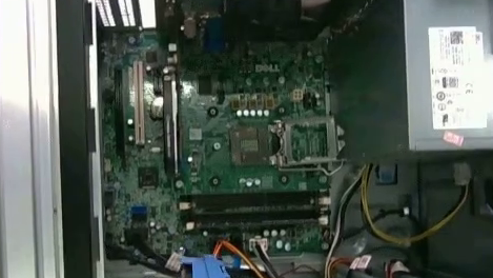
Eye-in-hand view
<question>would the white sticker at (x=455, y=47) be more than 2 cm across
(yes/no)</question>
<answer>yes</answer>
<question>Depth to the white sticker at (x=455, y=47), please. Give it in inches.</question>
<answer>12.5 in</answer>
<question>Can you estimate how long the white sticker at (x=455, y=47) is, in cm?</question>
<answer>7.8 cm</answer>
